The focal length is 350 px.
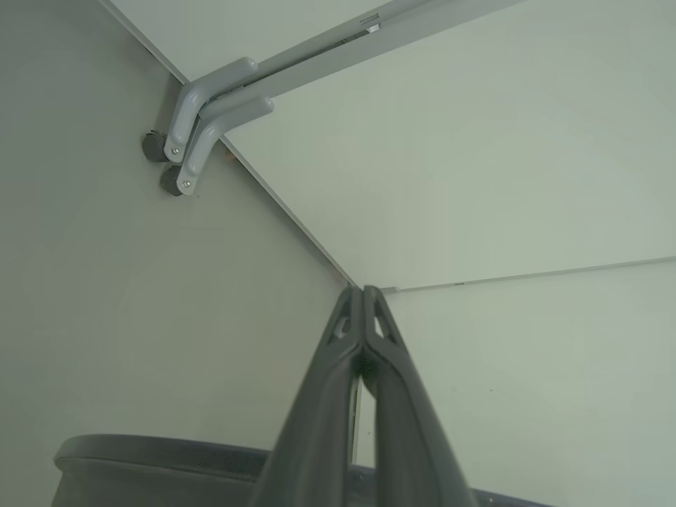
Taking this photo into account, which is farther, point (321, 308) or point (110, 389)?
point (321, 308)

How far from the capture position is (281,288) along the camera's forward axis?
41.39 inches

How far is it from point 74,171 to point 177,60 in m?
0.323

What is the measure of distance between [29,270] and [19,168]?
15.2cm

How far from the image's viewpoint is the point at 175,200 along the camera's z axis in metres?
0.763

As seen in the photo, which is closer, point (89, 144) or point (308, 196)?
point (89, 144)

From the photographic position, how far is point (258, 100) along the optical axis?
0.730 m

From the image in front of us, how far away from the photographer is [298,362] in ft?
3.492

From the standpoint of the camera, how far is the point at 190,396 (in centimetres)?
70.4

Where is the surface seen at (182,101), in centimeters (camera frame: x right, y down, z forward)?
(-34.1, -33.2, 75.7)

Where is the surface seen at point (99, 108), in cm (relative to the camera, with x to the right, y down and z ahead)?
(-43.9, -26.7, 63.8)

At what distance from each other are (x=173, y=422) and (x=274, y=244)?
537 mm

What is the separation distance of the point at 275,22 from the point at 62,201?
0.482m

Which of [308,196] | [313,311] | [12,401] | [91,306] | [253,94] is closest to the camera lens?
[12,401]

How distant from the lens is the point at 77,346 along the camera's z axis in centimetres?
54.0

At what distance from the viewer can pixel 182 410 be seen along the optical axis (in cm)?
68.5

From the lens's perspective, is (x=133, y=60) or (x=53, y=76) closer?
(x=53, y=76)

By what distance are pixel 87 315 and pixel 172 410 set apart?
240 millimetres

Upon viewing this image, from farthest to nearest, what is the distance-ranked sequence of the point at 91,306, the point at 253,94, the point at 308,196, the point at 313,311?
1. the point at 313,311
2. the point at 308,196
3. the point at 253,94
4. the point at 91,306

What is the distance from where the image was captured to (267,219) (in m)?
1.036

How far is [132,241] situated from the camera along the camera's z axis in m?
0.655

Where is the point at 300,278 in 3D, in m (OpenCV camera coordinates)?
(-0.123, 0.085, 1.148)

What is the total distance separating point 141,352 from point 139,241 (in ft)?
0.668
